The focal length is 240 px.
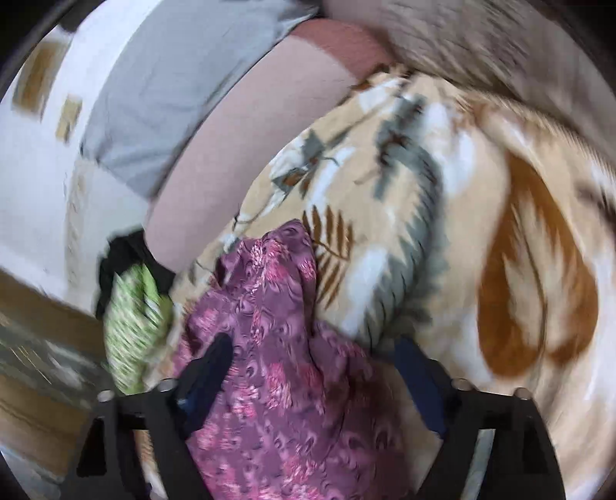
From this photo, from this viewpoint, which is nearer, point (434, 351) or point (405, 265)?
point (434, 351)

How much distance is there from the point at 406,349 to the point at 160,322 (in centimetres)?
63.1

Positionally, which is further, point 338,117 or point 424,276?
point 338,117

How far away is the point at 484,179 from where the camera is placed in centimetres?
15.7

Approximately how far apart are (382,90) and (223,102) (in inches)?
12.72

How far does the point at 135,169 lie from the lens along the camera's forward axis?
1.517 ft

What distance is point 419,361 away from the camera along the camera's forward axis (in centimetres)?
8.6

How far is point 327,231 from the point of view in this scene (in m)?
0.283

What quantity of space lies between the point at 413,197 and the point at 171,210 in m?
0.515

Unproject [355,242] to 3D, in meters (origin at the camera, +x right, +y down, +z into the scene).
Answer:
(0.045, -0.030, 0.234)

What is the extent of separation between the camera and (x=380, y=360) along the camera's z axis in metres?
0.182

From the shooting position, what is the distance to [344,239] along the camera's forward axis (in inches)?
10.19

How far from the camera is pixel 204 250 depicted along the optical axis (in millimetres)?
513

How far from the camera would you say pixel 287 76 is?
31.5 centimetres

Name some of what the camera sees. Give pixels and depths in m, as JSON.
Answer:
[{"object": "leaf-print blanket", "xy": [442, 215], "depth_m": 0.178}]

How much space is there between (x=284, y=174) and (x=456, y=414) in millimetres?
406

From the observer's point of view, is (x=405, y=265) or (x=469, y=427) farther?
(x=405, y=265)

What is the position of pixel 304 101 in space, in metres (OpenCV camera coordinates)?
(-0.008, -0.295, 0.330)
